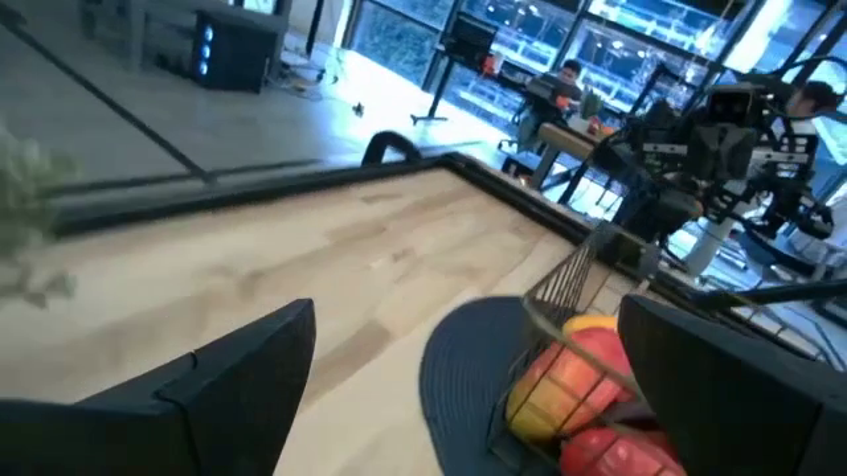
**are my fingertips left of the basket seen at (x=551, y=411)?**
yes

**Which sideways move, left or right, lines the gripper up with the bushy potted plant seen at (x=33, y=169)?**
left

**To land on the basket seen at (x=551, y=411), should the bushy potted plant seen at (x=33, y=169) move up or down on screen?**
down

